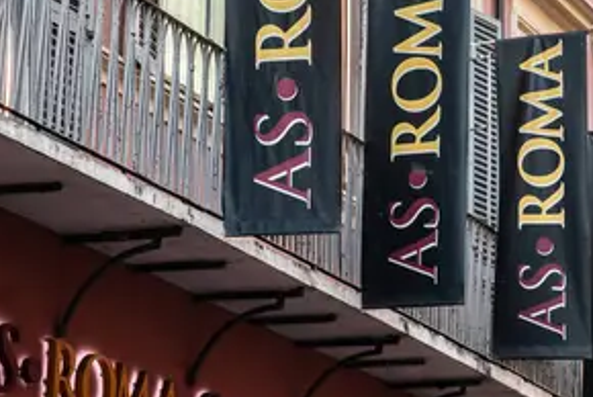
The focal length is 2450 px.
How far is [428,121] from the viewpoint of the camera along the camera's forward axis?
14.8m

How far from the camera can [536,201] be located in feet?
55.2

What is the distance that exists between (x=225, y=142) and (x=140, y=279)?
1478 millimetres

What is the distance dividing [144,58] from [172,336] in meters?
2.05

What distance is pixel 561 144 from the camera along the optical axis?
1705 cm

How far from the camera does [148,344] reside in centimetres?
1382

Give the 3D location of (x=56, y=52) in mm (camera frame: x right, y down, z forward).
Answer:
(-1191, -724, 12105)

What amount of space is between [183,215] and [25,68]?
1.42 metres

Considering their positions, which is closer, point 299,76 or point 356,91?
point 299,76

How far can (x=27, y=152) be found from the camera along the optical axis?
11.5m

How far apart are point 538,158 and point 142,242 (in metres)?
4.56

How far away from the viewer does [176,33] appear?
13.2 meters

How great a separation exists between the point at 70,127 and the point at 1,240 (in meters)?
0.76

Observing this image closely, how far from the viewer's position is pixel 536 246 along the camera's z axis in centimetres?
1679

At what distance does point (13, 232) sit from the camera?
41.3 ft

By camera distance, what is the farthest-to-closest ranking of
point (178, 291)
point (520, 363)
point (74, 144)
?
point (520, 363)
point (178, 291)
point (74, 144)

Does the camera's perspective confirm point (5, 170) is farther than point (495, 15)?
No

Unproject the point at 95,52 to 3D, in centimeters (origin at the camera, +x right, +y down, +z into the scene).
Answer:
(-101, -73, 1222)

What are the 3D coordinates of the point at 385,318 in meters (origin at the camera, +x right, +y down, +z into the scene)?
(0.55, 0.74, 15.23)

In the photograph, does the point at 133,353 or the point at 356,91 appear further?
the point at 356,91

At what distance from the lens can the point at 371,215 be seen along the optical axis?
48.8ft

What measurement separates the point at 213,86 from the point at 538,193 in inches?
140

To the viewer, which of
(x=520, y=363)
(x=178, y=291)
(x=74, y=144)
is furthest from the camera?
(x=520, y=363)
